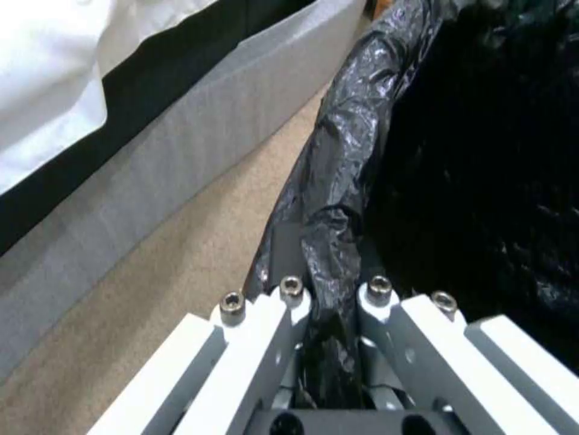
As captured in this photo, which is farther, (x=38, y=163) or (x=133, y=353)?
(x=133, y=353)

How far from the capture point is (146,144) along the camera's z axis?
0.431 meters

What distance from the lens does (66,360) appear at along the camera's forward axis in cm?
41.6

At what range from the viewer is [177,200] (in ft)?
1.788

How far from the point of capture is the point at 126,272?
19.35 inches

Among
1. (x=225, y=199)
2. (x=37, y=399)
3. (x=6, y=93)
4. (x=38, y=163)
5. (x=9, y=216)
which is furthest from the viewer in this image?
(x=225, y=199)

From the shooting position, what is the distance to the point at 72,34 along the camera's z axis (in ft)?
0.669

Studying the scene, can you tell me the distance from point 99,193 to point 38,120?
200 millimetres

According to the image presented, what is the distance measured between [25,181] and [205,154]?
0.297m

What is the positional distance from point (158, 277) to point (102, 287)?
0.086 m

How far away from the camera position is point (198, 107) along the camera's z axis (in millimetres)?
479

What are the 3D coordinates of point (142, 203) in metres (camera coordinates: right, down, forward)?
(-0.242, -0.014, 0.479)

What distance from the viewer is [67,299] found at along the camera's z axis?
1.427ft

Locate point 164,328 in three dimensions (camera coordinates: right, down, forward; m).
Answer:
(-0.197, 0.132, 0.456)

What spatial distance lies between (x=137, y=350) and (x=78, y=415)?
0.290ft

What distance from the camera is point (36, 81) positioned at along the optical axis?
200mm

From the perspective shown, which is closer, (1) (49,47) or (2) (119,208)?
(1) (49,47)

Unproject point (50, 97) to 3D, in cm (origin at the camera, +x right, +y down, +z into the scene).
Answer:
(-17.9, -6.6, 21.7)

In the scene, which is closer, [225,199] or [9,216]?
[9,216]

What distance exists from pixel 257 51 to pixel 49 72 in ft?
1.273

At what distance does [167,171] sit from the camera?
1.613ft

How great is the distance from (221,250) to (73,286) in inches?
8.85

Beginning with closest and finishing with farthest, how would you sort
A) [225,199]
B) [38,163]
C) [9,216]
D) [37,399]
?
1. [38,163]
2. [9,216]
3. [37,399]
4. [225,199]
